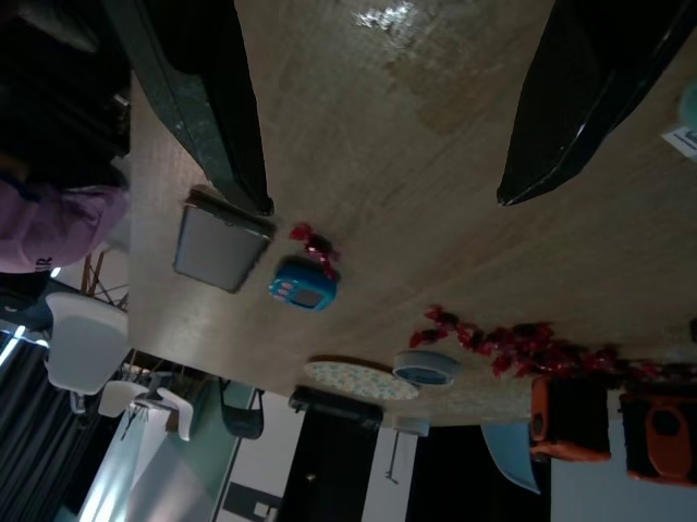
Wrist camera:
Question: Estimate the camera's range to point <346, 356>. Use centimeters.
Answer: About 61.5 cm.

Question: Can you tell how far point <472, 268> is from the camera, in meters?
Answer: Approximately 0.328 m.

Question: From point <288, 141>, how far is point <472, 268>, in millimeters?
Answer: Roughly 171 mm.

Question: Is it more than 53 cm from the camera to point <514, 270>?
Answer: no

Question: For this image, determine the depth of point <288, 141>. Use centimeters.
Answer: Around 24.0 cm.

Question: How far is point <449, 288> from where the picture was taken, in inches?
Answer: It's 14.5 in away.

